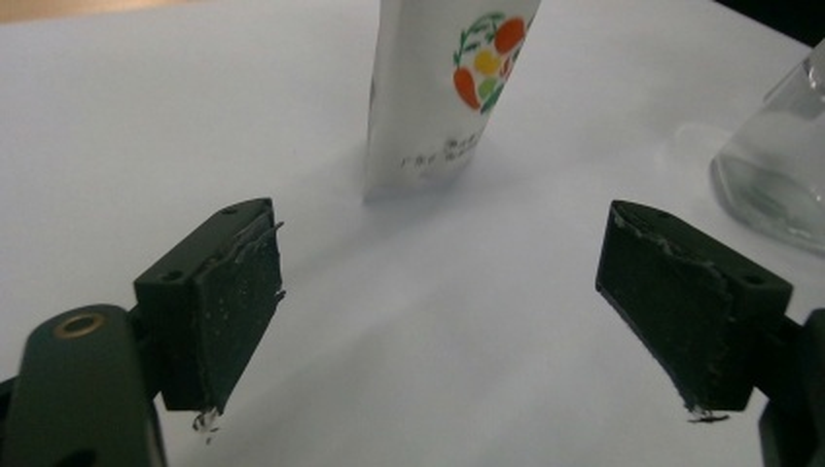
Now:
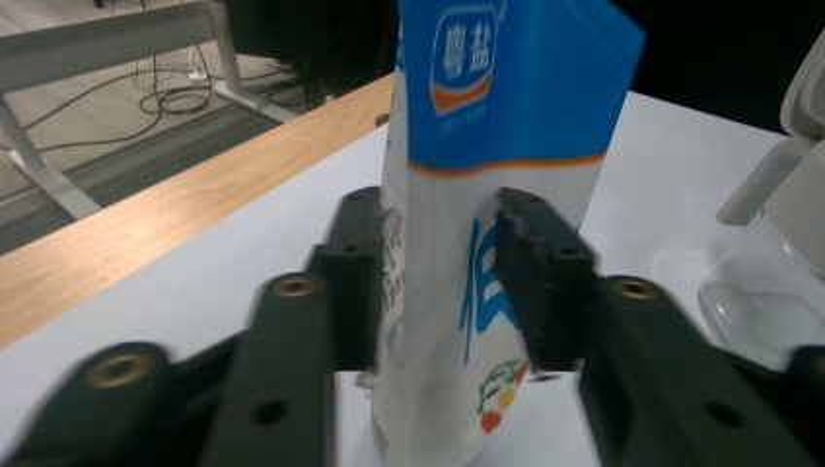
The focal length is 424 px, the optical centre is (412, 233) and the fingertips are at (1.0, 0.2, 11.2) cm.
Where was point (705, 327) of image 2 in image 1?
[710, 196]
